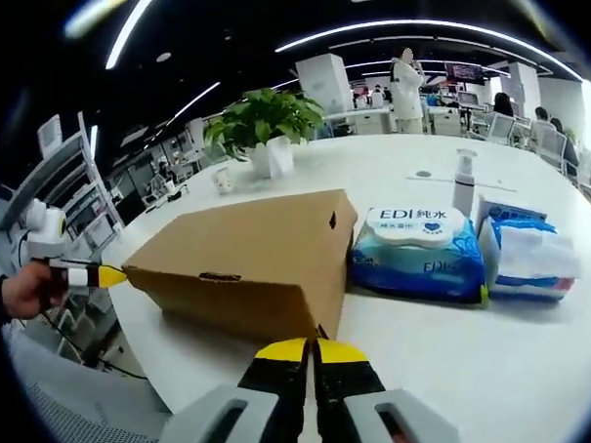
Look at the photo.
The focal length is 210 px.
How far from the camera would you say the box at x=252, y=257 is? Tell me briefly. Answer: Somewhere near 5.4 inches.
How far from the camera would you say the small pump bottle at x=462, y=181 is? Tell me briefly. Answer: Somewhere near 7.5 inches.
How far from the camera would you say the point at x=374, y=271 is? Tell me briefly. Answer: Somewhere near 7.4 inches.
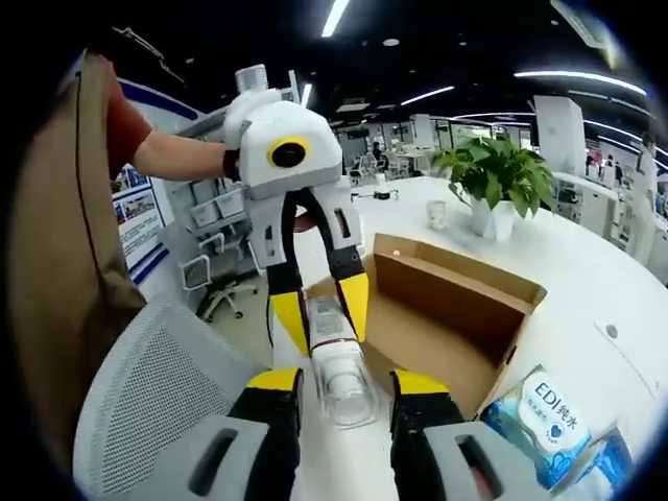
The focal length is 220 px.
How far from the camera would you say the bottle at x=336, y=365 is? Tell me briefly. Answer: Somewhere near 3.9 inches.
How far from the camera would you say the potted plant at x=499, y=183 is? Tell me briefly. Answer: Somewhere near 17.2 inches.
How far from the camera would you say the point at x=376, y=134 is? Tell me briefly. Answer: Somewhere near 207.0 inches.
